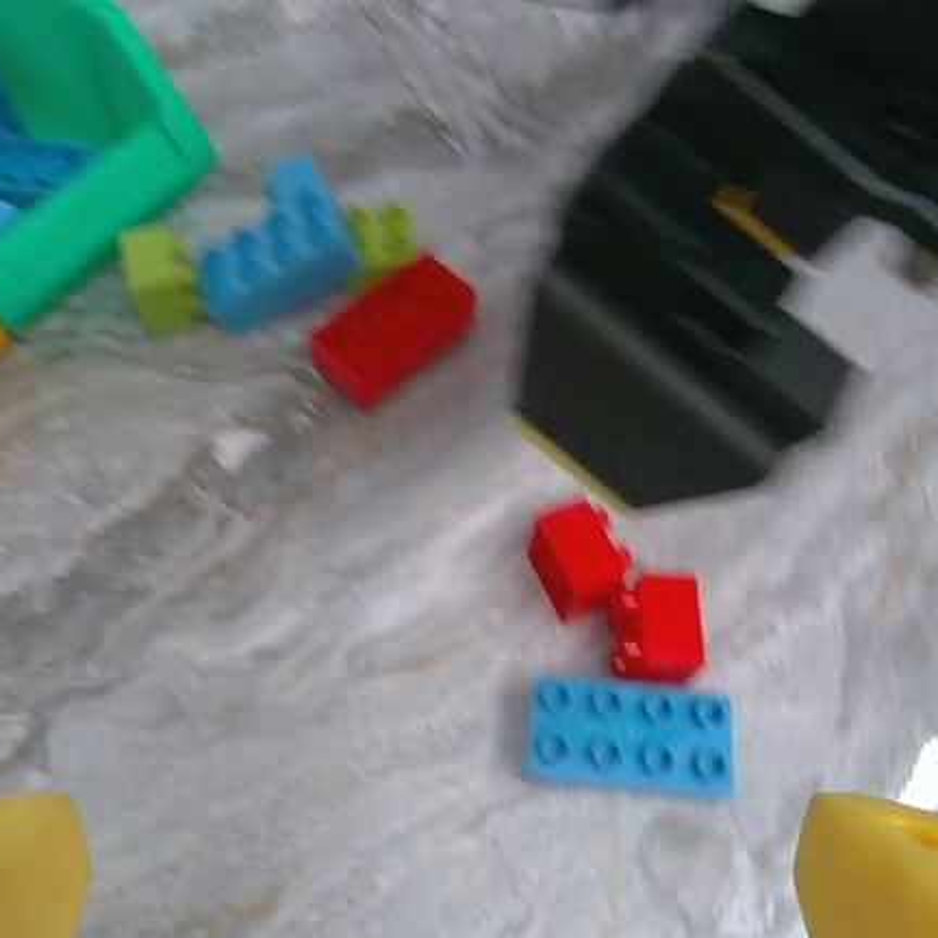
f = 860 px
- need width of the larger red brick at x=391, y=326
(in centimeters) Round it.
- Roughly 4 centimetres
- How much length does the larger red brick at x=391, y=326 have (centimeters)? Round it.
- Roughly 7 centimetres
- Which has the lower depth value, the green bin at x=5, y=129 or the larger red brick at x=391, y=326?
- The larger red brick
- Could you tell me how far apart the larger red brick at x=391, y=326 and the green bin at x=5, y=129 really are (centimeters)? Round it.
- Roughly 21 centimetres
